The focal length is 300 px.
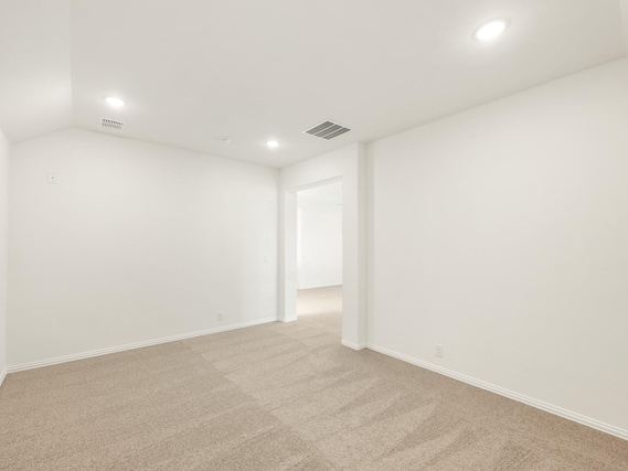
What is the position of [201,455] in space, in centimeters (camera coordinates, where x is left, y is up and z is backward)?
(74, -143, -189)

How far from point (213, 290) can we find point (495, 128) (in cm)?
412

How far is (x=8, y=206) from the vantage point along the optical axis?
9.73 ft

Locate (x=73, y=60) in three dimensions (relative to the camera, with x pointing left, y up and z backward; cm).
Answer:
(179, 130, -211)

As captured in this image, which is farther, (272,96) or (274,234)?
(274,234)

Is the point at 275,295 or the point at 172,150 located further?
the point at 275,295

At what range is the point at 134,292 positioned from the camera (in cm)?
379

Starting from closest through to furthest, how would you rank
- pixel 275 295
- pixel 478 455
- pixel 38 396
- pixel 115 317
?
pixel 478 455 → pixel 38 396 → pixel 115 317 → pixel 275 295

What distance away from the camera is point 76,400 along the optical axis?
2.47m

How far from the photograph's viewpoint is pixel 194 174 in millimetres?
4370

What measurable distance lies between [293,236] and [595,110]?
4.11 m

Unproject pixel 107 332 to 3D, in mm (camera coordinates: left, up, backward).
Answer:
(2593, -1217, -3577)

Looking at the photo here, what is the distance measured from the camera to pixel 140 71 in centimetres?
229

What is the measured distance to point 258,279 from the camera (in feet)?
16.8

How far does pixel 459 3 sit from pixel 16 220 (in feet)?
14.4

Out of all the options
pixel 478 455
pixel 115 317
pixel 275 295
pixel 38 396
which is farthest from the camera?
pixel 275 295

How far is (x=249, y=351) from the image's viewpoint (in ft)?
12.3

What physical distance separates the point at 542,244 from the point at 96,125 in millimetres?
4748

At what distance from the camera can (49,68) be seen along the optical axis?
210 cm

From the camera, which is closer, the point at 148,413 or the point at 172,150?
the point at 148,413

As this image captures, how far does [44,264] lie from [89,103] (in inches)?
73.0

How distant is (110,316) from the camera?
11.8 feet

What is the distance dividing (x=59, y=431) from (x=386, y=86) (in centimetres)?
374
